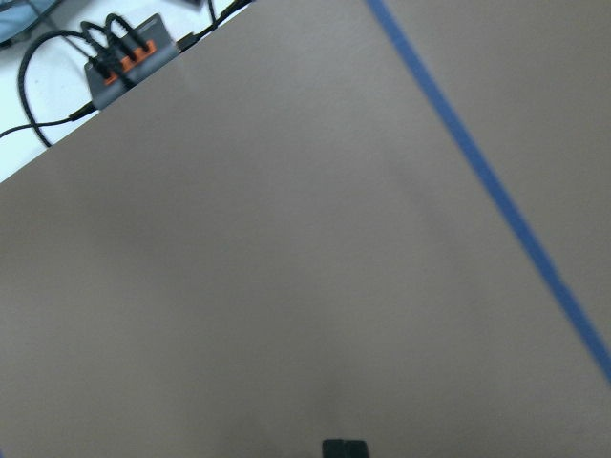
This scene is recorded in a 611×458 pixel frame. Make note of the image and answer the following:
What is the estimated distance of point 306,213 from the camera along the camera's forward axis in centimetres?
29.9

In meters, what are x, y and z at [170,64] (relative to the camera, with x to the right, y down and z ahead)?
(-0.100, -0.120, 0.325)

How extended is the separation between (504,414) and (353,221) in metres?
0.15

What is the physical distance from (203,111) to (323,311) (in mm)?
165

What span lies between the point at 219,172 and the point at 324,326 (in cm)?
13.0

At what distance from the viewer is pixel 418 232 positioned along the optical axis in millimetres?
286

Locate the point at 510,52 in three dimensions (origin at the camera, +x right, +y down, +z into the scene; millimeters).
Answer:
(131, -113, 285)

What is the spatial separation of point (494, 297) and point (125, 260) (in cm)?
25.2

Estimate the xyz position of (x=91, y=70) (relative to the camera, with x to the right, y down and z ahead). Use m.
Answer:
(-0.201, -0.147, 0.412)

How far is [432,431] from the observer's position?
0.897ft

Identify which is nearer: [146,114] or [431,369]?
[431,369]

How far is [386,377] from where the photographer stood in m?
0.28

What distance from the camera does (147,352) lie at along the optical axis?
1.010 ft

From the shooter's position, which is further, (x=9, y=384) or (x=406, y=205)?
(x=9, y=384)

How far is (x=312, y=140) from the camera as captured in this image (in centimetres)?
30.3

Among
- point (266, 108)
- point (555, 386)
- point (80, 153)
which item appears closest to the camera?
point (555, 386)

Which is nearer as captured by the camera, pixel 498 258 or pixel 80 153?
pixel 498 258

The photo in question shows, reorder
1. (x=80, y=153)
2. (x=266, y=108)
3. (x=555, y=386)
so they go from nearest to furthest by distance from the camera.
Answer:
(x=555, y=386)
(x=266, y=108)
(x=80, y=153)

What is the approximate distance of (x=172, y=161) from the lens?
31.9 cm

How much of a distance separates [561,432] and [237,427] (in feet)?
0.66

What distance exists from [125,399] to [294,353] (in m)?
0.12

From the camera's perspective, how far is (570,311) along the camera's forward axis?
26.7cm

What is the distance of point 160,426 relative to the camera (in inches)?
11.79
